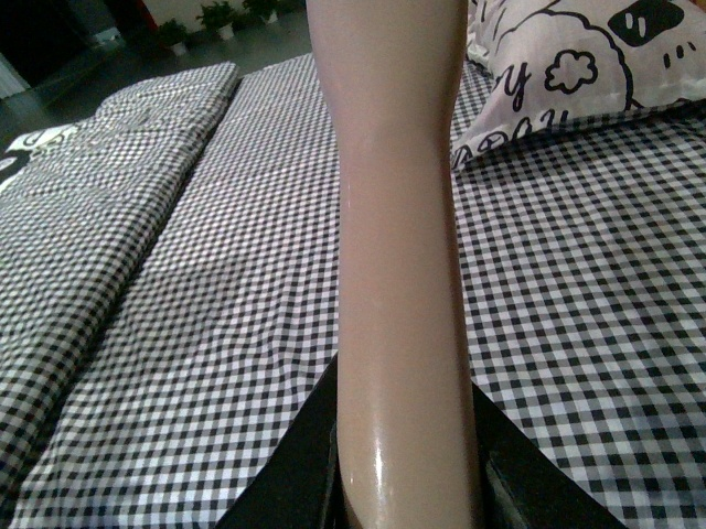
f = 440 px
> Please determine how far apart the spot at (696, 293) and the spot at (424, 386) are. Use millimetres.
533 millimetres.
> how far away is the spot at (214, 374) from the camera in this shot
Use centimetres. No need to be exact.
60 centimetres.
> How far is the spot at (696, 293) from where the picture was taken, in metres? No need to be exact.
0.47 metres.
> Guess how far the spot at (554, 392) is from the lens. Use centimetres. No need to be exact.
44 centimetres.
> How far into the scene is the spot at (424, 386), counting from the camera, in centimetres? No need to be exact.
7 centimetres.
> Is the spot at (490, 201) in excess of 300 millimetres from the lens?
Yes.
